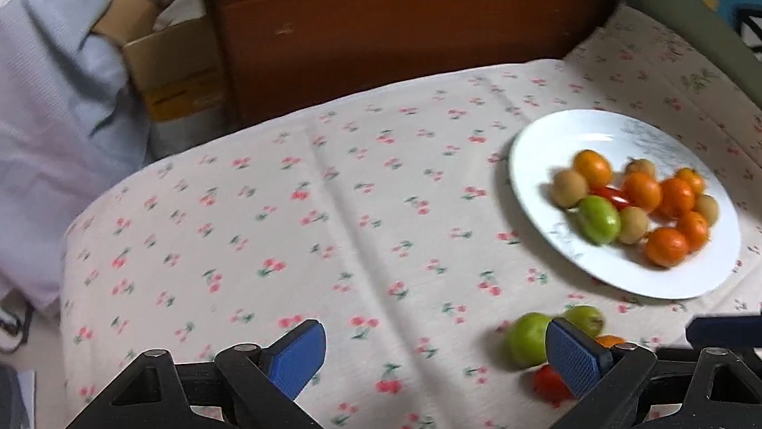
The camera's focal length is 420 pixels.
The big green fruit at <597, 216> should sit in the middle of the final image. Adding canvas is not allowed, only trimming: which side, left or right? left
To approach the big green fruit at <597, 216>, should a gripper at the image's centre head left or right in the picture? right
